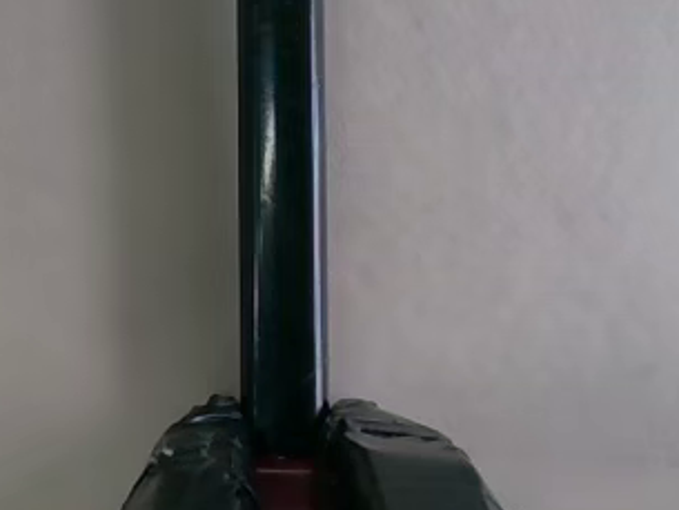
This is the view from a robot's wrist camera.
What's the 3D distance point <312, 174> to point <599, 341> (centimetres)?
4.6 cm.
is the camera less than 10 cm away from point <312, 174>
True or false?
True.
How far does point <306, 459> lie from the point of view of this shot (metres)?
0.087 m.
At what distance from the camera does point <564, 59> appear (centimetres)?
10.6 cm.
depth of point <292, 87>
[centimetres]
8.5 cm.
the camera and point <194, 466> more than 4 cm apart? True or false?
True.
